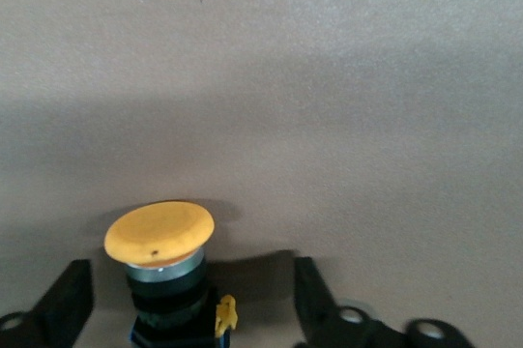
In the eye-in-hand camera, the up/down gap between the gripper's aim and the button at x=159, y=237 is 2.6 centimeters up.
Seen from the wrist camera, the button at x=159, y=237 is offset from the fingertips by 1.0 centimeters left.
